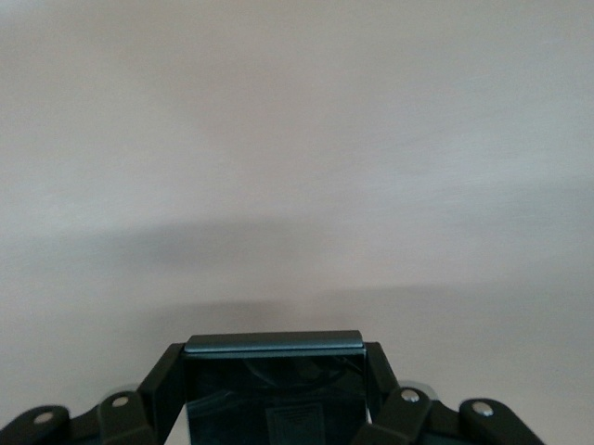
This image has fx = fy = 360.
Q1. Say the depth of the black glossy phone @ (x=273, y=395).
A1. 13.6 centimetres.

Q2. Tell me how far into the scene the surface at (x=532, y=331) sits, measured from the camera.
A2. 23.8 centimetres.

Q3. The surface at (x=155, y=422) or the surface at (x=25, y=143): which one is nearer the camera?
A3. The surface at (x=155, y=422).

Q4. how far away is the surface at (x=334, y=139) from the camera in this shot
A4. 24.1 centimetres.

Q5. What's the camera depth reading for the surface at (x=552, y=280)?
A5. 23.6 centimetres.

